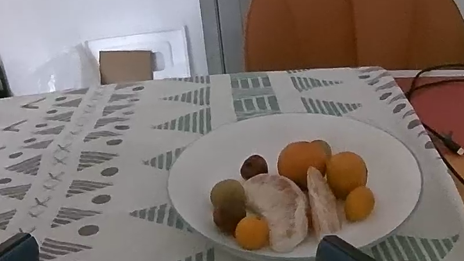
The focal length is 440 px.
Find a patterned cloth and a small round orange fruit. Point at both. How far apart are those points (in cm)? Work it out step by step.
Patterned cloth: at (73, 167), depth ≈ 47.7 cm
Small round orange fruit: at (348, 172), depth ≈ 33.3 cm
Difference in the image plane ≈ 25.4 cm
Depth difference = 47.7 - 33.3 = 14.4 cm
Straight-line distance = sqrt(difference in the image plane^2 + depth difference^2) = sqrt(25.4^2 + 14.4^2) = 29.2 cm
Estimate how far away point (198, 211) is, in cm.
33.8
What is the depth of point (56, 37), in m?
1.972
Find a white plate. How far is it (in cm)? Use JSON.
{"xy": [212, 160], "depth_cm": 40.1}
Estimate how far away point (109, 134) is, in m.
0.521
